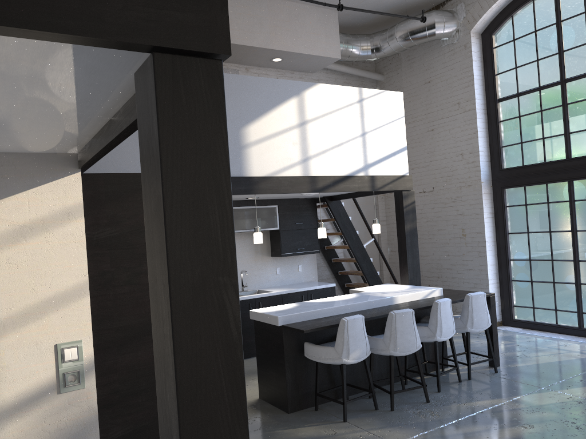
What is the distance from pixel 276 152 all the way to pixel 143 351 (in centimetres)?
321

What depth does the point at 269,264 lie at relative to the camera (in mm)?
8197

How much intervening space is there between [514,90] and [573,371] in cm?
434

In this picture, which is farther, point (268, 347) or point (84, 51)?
point (268, 347)

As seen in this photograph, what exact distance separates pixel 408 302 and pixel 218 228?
16.3 ft

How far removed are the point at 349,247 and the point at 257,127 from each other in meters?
3.45

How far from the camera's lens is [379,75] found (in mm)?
9770

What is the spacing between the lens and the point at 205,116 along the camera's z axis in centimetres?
112

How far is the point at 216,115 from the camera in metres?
1.14

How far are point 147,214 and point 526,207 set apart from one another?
7680 mm

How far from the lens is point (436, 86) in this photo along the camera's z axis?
874 cm

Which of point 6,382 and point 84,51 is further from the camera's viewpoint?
point 6,382

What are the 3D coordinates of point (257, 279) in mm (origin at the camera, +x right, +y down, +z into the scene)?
(-560, 827, 8079)

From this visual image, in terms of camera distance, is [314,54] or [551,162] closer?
[551,162]

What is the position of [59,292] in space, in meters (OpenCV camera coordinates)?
(-1.21, 0.34, 2.64)

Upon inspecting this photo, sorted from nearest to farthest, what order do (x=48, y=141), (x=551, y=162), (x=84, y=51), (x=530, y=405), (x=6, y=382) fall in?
(x=84, y=51) → (x=48, y=141) → (x=6, y=382) → (x=530, y=405) → (x=551, y=162)

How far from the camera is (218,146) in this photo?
3.73ft

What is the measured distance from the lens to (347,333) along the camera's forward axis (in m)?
4.68

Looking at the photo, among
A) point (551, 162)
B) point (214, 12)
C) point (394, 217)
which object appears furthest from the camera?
point (394, 217)

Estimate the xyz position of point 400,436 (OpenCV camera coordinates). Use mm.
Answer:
(896, 1753, 4237)

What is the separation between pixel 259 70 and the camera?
869 cm

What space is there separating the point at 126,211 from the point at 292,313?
2.52 metres

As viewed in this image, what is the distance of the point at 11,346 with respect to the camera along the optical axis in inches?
99.0
